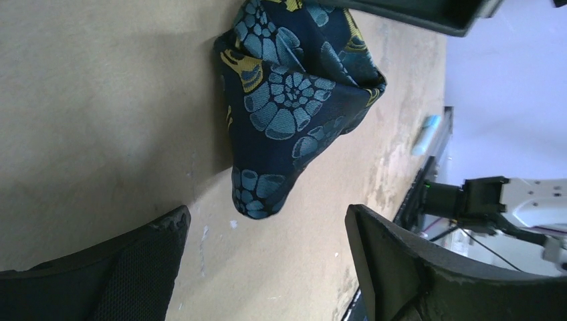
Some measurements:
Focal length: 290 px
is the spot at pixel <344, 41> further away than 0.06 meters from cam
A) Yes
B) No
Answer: A
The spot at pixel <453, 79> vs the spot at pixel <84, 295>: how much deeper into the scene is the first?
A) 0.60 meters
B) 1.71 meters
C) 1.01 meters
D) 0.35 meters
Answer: A
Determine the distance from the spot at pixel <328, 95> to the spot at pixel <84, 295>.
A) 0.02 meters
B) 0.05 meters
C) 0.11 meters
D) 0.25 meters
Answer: C
